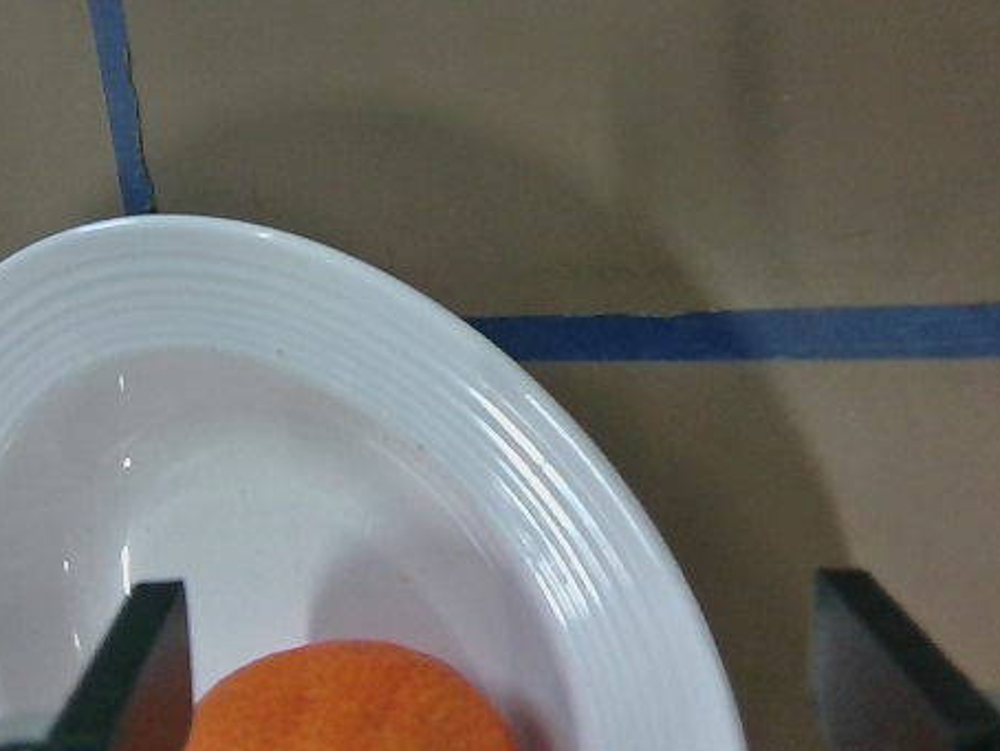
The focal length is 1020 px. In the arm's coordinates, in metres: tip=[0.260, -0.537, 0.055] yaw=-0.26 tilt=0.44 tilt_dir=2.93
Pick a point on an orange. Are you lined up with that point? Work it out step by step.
Orange: at (338, 697)
Spot straight below the gripper: (551, 527)
Gap right in the image ≈ -0.041 m
Gap up in the image ≈ -0.039 m
Image right, in the arm's axes = (cos(yaw), sin(yaw)) = (cos(-0.26), sin(-0.26)) = (0.966, -0.257)
Image up, in the arm's axes = (-sin(yaw), cos(yaw)) = (0.257, 0.966)
Move = gap right × image right + gap up × image up = -0.041 × (0.966, -0.257) + (-0.039) × (0.257, 0.966) = (-0.050, -0.027) m
Goal = tip + move = (0.260, -0.537) + (-0.050, -0.027) = (0.210, -0.564) m
Distance to move = √((-0.050)² + (-0.027)²) = 0.057 m
Lined up (within 0.02 m)? 0.057 ≥ 0.02, so no
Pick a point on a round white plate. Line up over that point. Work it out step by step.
Round white plate: at (210, 404)
Spot straight below the gripper: (551, 527)
Gap right in the image ≈ -0.084 m
Gap up in the image ≈ 0.010 m
Image right, in the arm's axes = (cos(yaw), sin(yaw)) = (cos(-0.26), sin(-0.26)) = (0.966, -0.257)
Image up, in the arm's axes = (-sin(yaw), cos(yaw)) = (0.257, 0.966)
Move = gap right × image right + gap up × image up = -0.084 × (0.966, -0.257) + 0.010 × (0.257, 0.966) = (-0.079, 0.031) m
Goal = tip + move = (0.260, -0.537) + (-0.079, 0.031) = (0.181, -0.506) m
Distance to move = √((-0.079)² + 0.031²) = 0.085 m
Already lined up (within 0.02 m)? 0.085 ≥ 0.02, so no
